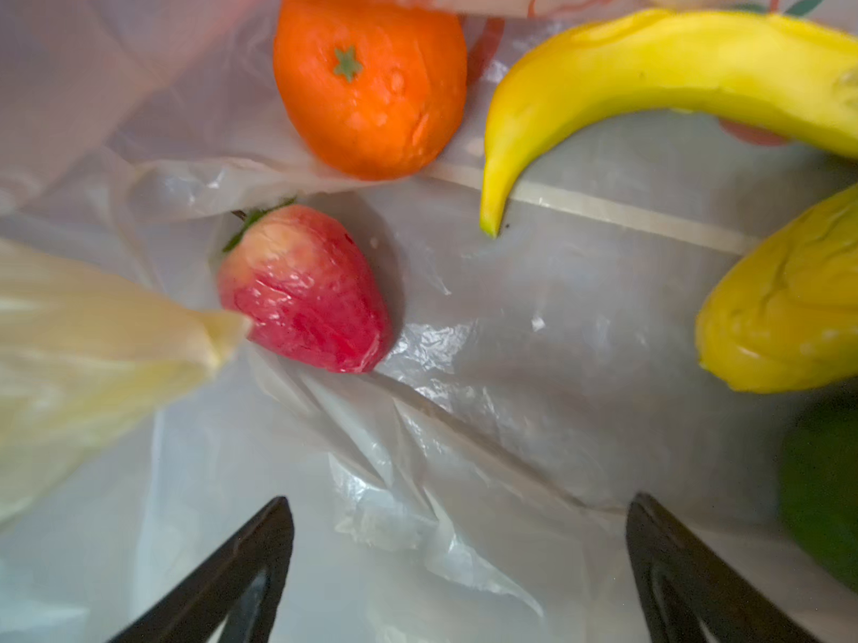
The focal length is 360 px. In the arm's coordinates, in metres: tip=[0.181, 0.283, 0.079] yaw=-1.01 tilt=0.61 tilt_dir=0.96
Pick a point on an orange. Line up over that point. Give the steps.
Orange: pixel (370, 61)
Going straight down, the gripper lands at: (491, 449)
Offset right in the picture: about -0.035 m
Offset up in the picture: about 0.139 m
Picture right, in the arm's axes = (cos(yaw), sin(yaw)) = (cos(-1.01), sin(-1.01)) = (0.532, -0.847)
Picture up, in the arm's axes = (-sin(yaw), cos(yaw)) = (0.847, 0.532)
Move = offset right * picture right + offset up * picture up = -0.035 * (0.532, -0.847) + 0.139 * (0.847, 0.532) = (0.099, 0.104) m
Goal = tip + move = (0.181, 0.283) + (0.099, 0.104) = (0.280, 0.387) m
Distance to move = sqrt(0.099^2 + 0.104^2) = 0.144 m
Lined up before the move (within 0.02 m)? 0.144 >= 0.02, so no
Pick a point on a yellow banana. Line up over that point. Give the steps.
Yellow banana: pixel (774, 72)
Going straight down, the gripper lands at: (491, 449)
Offset right in the picture: about 0.101 m
Offset up in the picture: about 0.128 m
Picture right, in the arm's axes = (cos(yaw), sin(yaw)) = (cos(-1.01), sin(-1.01)) = (0.532, -0.847)
Picture up, in the arm's axes = (-sin(yaw), cos(yaw)) = (0.847, 0.532)
Move = offset right * picture right + offset up * picture up = 0.101 * (0.532, -0.847) + 0.128 * (0.847, 0.532) = (0.162, -0.017) m
Goal = tip + move = (0.181, 0.283) + (0.162, -0.017) = (0.343, 0.266) m
Distance to move = sqrt(0.162^2 + (-0.017)^2) = 0.163 m
Lined up before the move (within 0.02 m)? 0.163 >= 0.02, so no
